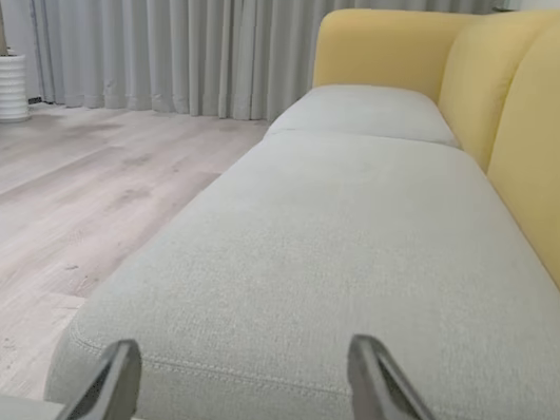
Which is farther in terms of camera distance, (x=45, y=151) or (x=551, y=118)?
(x=45, y=151)

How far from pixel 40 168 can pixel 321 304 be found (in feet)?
6.716

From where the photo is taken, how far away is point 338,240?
2.182 feet

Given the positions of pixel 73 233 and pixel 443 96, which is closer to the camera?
pixel 73 233

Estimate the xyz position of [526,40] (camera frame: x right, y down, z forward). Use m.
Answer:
(0.575, -0.387, 1.358)

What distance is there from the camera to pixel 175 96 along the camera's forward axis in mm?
3640

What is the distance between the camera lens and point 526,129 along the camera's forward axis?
109.7 centimetres

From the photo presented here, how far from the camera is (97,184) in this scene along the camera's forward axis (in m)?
2.058

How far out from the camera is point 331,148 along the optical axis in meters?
1.166

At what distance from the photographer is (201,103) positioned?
3615 millimetres

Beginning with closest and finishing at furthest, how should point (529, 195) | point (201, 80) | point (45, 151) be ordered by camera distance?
1. point (529, 195)
2. point (45, 151)
3. point (201, 80)

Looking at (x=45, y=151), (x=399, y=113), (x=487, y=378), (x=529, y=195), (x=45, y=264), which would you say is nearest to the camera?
(x=487, y=378)

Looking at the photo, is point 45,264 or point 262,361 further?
point 45,264

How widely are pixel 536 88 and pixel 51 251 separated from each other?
1.245 m

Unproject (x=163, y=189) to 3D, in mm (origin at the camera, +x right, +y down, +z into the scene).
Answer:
(-453, -78, 2051)

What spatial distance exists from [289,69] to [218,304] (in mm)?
3102

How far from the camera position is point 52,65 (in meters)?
3.706

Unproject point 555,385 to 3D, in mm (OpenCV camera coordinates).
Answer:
(243, 154, 455)

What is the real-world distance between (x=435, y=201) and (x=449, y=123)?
1.132 m

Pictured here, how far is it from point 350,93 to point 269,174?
1343 millimetres

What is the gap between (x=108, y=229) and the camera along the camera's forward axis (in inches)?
64.05

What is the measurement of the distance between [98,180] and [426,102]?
1307 mm

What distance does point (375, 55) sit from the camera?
8.321 ft
